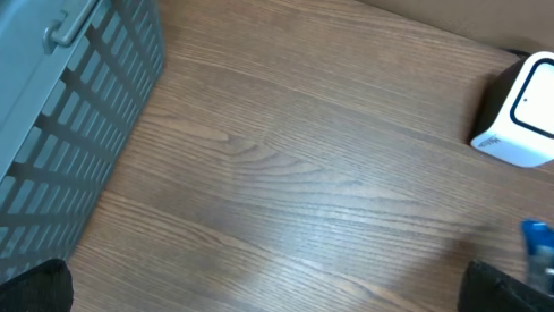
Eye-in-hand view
What's the depth of the point at (506, 210) in this frame? In centimeters, please. A rough figure will do. Write numbers in words.
Fifty centimetres.

Distance from the point at (496, 142) to the point at (506, 210)? In centimeters, please. A rough figure will do. Write numbers in words.
Ten centimetres.

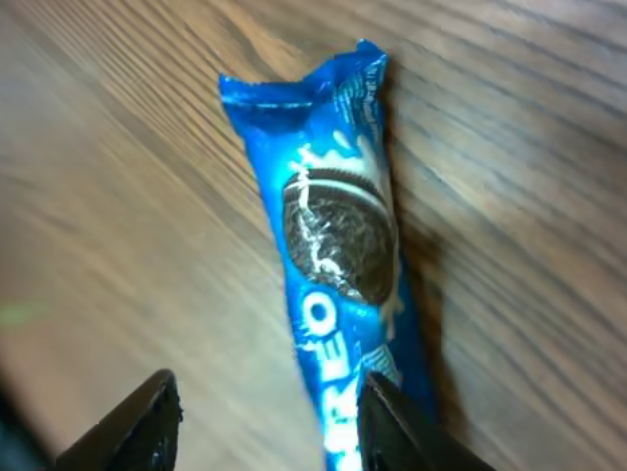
What's the depth of the point at (391, 208) in this frame? In centimeters, please. A rough figure will do. Write numbers in words.
Fifteen centimetres.

Distance from the point at (391, 208) to the point at (102, 209)? In centimeters, please. A rough figure will do. Write numbers in words.
Eighteen centimetres.

